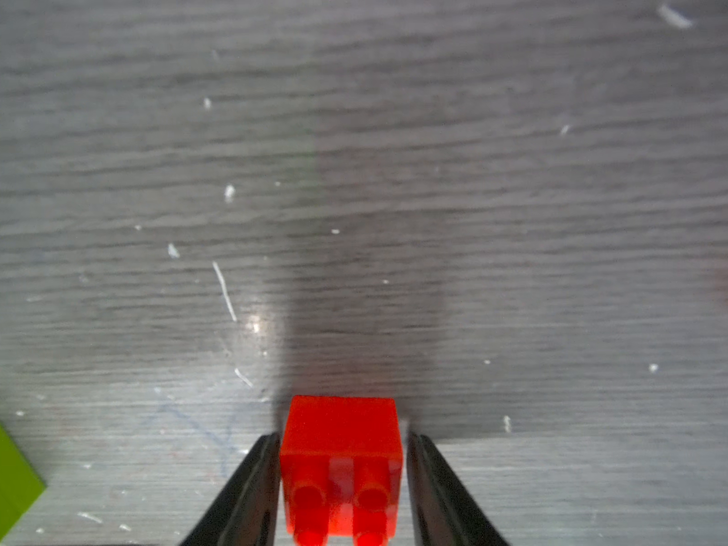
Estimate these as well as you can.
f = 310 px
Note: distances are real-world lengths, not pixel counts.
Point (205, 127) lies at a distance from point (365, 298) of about 2 inches.
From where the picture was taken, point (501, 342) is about 3 inches away.
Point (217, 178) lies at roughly 3 inches from the camera.
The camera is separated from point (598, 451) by 4 inches.
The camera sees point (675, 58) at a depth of 2 inches.
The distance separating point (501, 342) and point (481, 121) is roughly 2 inches.
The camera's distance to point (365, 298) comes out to 3 inches.
